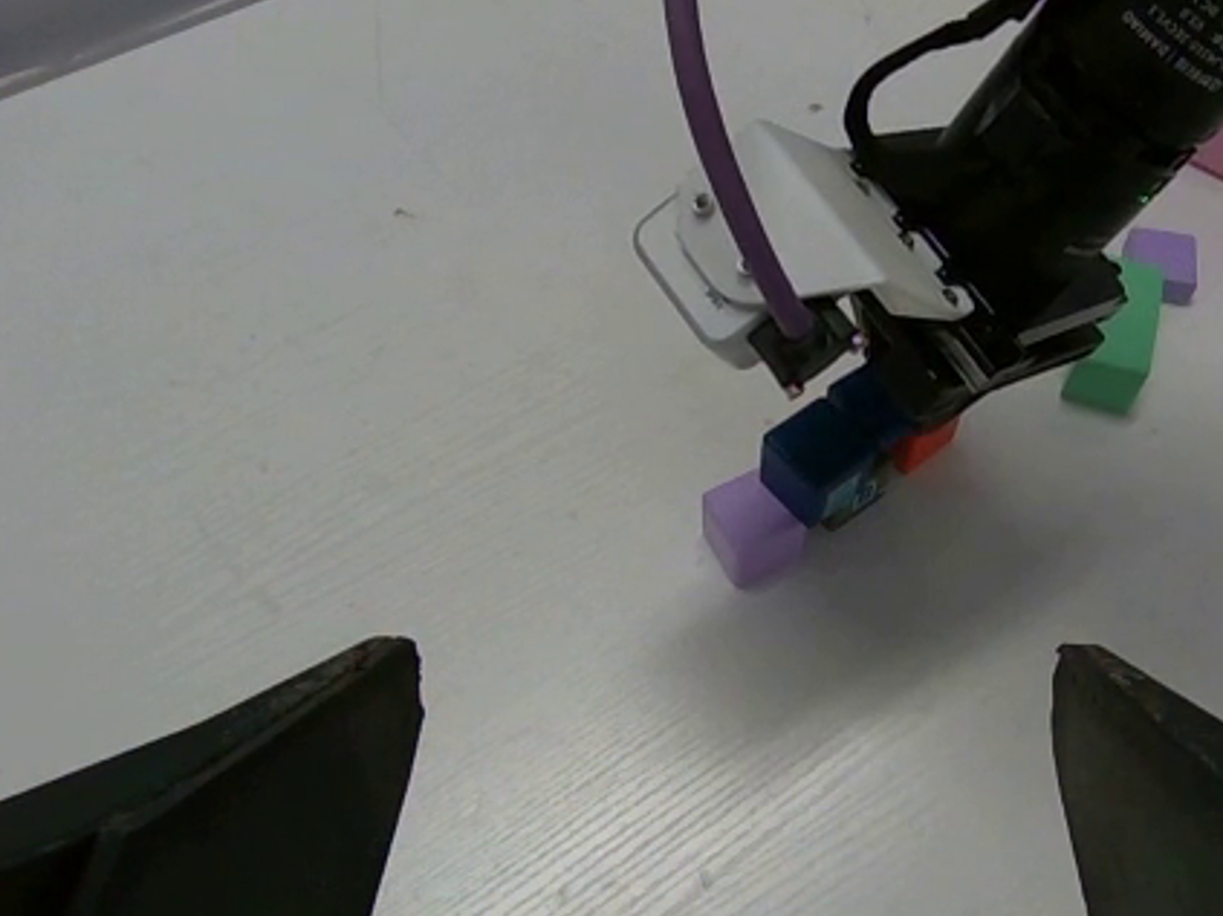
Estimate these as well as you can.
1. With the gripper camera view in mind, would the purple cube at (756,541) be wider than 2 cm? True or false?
True.
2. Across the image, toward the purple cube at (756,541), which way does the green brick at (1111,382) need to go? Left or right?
Left.
